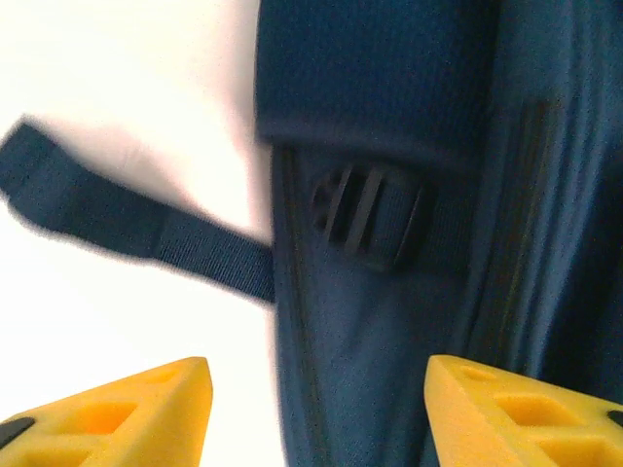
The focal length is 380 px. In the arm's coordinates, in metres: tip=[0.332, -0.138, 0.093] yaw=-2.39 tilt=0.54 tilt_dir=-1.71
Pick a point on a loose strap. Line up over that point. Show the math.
Loose strap: at (136, 225)
Going straight down, the gripper lands at: (242, 297)
Error right in the picture ≈ -0.039 m
Error up in the picture ≈ 0.033 m
Picture right, in the arm's axes = (cos(yaw), sin(yaw)) = (cos(-2.39), sin(-2.39)) = (-0.731, -0.683)
Picture up, in the arm's axes = (-sin(yaw), cos(yaw)) = (0.683, -0.731)
Move = error right × picture right + error up × picture up = -0.039 × (-0.731, -0.683) + 0.033 × (0.683, -0.731) = (0.051, 0.003) m
New position = tip + move = (0.332, -0.138) + (0.051, 0.003) = (0.383, -0.135) m
Distance to move = √(0.051² + 0.003²) = 0.051 m
Lined up to begin with (within 0.02 m)? 0.051 ≥ 0.02, so no
